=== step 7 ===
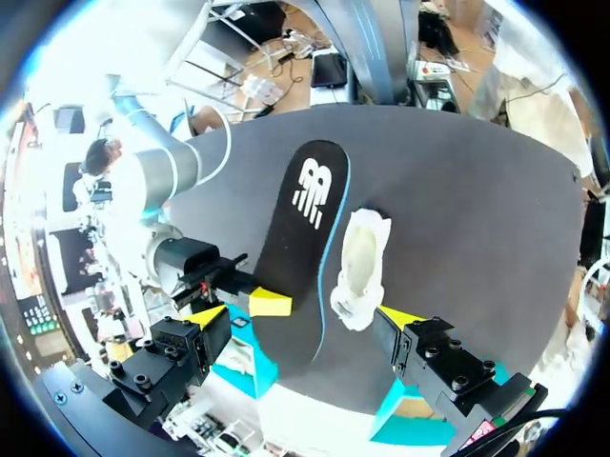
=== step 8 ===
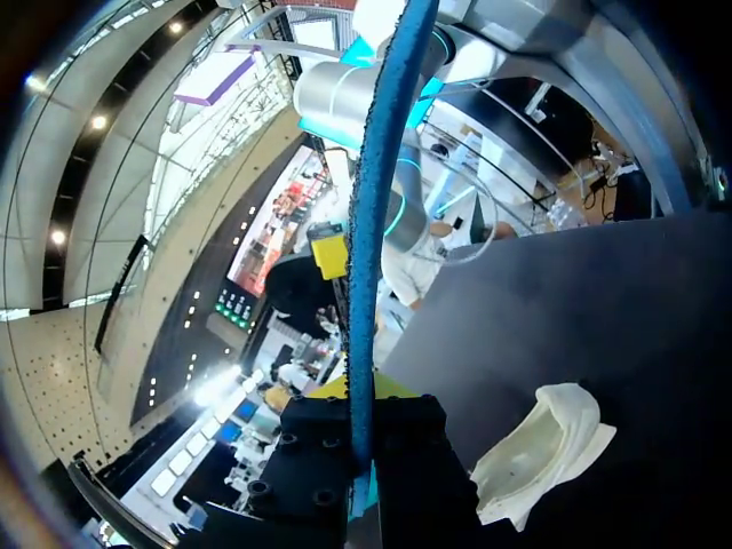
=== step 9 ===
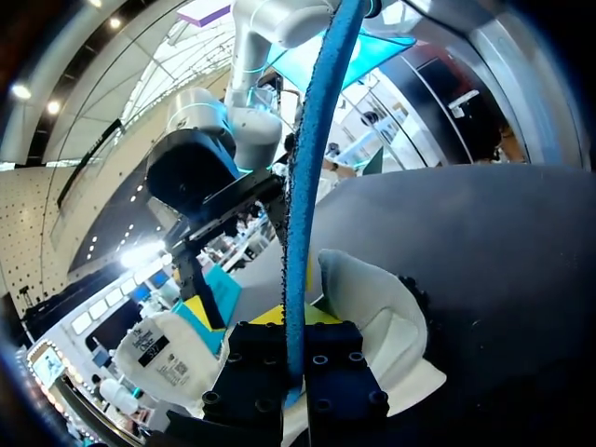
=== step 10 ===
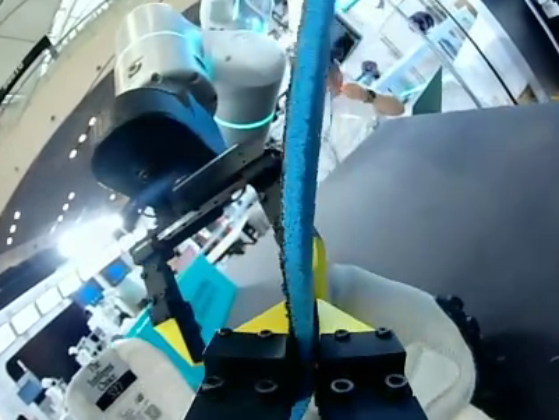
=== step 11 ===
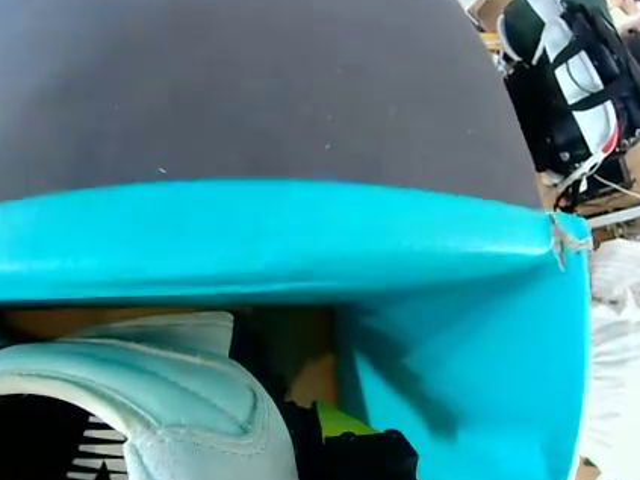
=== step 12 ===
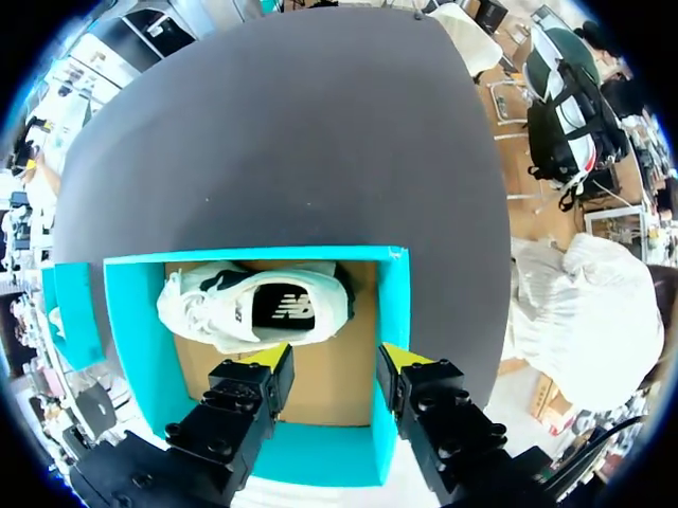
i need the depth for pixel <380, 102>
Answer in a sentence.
It's about 29.5 cm away.
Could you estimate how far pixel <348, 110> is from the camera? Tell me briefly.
Depth: 29.7 cm.
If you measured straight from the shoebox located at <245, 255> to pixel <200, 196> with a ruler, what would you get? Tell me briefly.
Around 23.3 cm, point to point.
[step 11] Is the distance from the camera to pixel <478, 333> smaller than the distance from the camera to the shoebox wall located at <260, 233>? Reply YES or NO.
NO
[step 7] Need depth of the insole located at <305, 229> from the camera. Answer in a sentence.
It's about 17.5 cm away.
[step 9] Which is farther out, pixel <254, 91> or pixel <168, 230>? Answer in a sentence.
That's pixel <168, 230>.
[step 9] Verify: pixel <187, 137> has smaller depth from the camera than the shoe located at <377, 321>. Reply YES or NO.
NO
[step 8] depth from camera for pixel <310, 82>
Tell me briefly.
About 27.2 cm from the camera.
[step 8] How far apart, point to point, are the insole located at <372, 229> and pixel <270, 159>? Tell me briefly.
Roughly 633.5 cm.
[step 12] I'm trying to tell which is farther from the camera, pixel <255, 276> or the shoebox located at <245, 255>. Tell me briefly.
Pixel <255, 276>.
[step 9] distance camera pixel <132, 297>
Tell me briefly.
Somewhere near 409.8 cm.
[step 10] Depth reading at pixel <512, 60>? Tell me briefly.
Somewhere near 121.1 cm.
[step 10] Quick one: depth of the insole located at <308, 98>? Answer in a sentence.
The insole located at <308, 98> sits about 6.0 cm away.
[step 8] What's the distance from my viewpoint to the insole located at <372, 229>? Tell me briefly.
Estimated at 5.5 cm.
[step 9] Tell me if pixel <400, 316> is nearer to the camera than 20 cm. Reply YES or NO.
YES
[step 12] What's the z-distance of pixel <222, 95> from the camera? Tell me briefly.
Around 30.5 cm.
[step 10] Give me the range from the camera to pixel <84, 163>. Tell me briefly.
545.3 cm or so.
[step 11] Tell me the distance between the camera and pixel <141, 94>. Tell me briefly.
Approximately 16.7 cm.
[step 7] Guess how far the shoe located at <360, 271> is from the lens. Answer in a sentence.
The depth is 38.0 cm.
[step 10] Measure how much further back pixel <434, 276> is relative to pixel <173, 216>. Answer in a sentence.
Depth difference is 3.1 cm.
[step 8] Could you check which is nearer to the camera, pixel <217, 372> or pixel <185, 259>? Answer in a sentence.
It looks like pixel <185, 259> is nearer.
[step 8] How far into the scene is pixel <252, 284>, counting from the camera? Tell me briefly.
632.3 cm, roughly.
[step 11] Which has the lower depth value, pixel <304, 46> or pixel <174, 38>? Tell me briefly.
pixel <174, 38>
